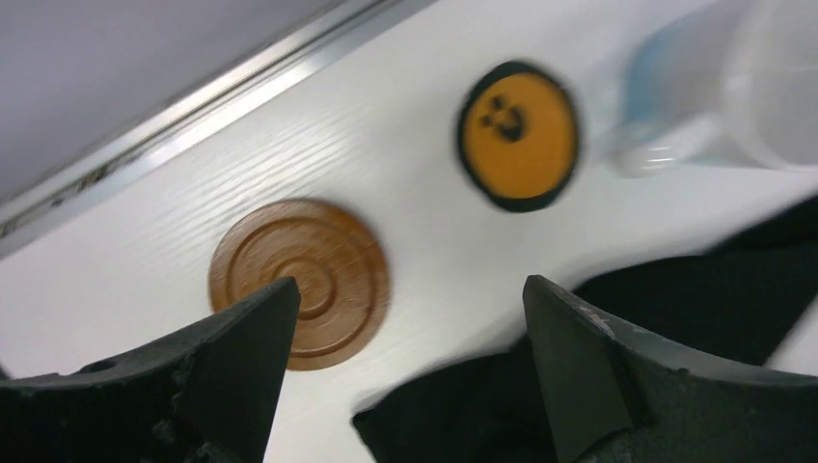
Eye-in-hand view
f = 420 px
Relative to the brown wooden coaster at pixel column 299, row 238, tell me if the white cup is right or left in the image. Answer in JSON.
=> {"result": "right"}
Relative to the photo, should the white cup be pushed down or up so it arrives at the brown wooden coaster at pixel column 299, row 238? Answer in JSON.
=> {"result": "down"}
